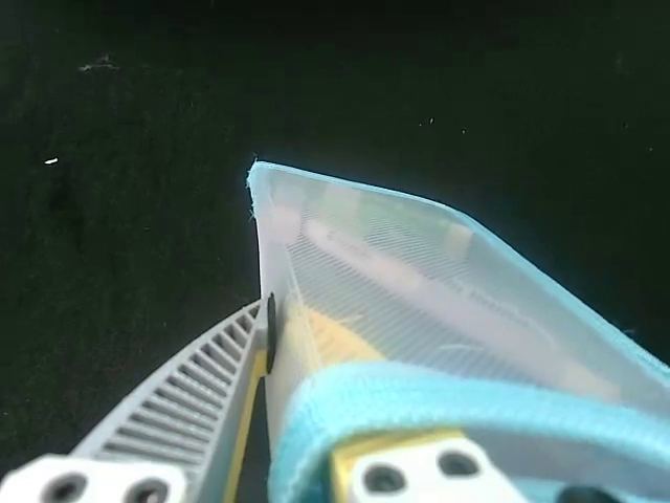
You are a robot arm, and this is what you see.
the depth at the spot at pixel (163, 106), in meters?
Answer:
0.362 m
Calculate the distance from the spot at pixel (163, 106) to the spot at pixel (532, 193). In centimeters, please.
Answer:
28.2 cm
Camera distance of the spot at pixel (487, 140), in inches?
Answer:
14.2 in
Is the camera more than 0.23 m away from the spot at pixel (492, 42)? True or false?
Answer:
True
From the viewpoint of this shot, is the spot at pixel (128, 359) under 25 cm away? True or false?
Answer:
False
